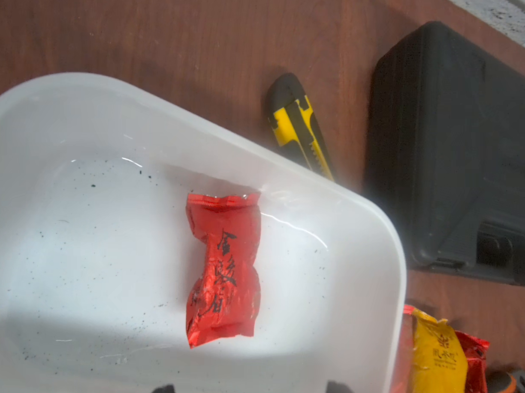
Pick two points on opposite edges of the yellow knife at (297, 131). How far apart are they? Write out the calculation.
True size ≈ 3.8 cm
Opposite edges: (276, 140), (317, 123)
Size in pixels = √((317 − 276)² + (140 − 123)²) = 44 px
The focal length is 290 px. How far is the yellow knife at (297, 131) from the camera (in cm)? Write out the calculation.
Depth = focal length × true size ÷ size in pixels = 290 × 3.8 ÷ 44 = 25.0 cm
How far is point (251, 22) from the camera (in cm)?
24.3
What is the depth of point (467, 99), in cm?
24.0
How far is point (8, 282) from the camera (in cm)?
16.5
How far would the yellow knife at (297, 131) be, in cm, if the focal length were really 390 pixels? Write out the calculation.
Depth = focal length × true size ÷ size in pixels = 390 × 3.8 ÷ 44 = 33.7 cm
